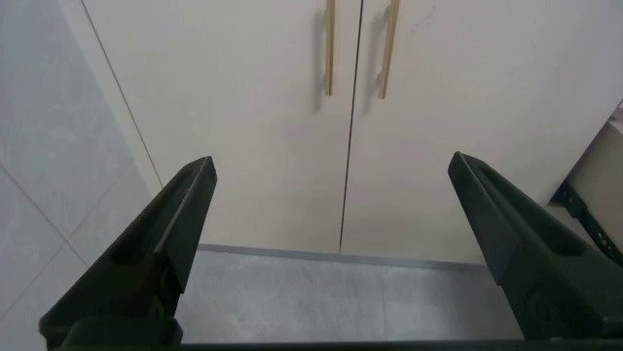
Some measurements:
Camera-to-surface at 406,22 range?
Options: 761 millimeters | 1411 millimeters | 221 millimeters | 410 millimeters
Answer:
410 millimeters
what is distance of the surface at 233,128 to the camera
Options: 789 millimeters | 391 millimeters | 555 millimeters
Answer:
555 millimeters
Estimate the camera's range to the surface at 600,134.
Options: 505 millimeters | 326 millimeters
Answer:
505 millimeters
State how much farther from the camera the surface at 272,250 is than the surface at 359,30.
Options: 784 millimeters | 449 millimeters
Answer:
449 millimeters
